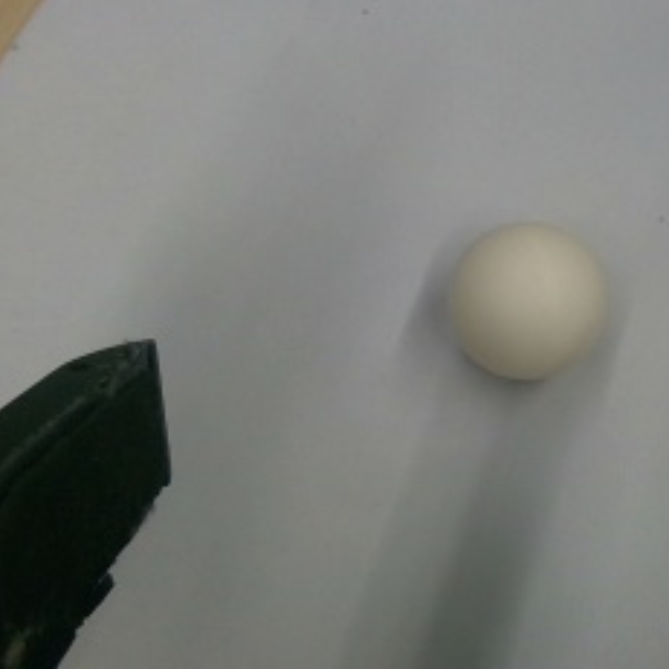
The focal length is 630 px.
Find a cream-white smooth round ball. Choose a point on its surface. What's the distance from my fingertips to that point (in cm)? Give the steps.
Where the fingertips would meet: at (470, 363), depth ≈ 11.4 cm
Cream-white smooth round ball: at (531, 299), depth ≈ 14.6 cm
Ahead = object depth − fingertip depth = 14.6 − 11.4 = 3.2 cm
Right of the fingertips ≈ 1.7 cm
Down from the fingertips ≈ -1.3 cm
Total distance = √(ahead² + right² + down²) = √(3.2² + 1.7² + (-1.3)²) = 3.8 cm
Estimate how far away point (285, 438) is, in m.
0.177
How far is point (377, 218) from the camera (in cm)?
19.9
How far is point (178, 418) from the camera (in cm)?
18.2
